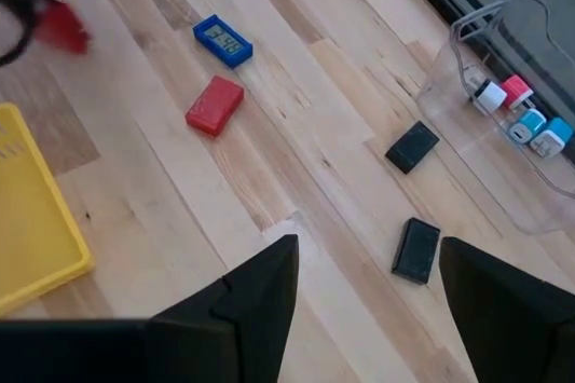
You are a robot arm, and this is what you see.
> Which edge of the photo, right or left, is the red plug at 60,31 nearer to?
Left
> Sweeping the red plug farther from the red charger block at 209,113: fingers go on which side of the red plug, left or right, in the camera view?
Right
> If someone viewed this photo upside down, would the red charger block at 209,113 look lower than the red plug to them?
No
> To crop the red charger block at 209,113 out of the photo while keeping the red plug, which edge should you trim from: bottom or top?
Bottom
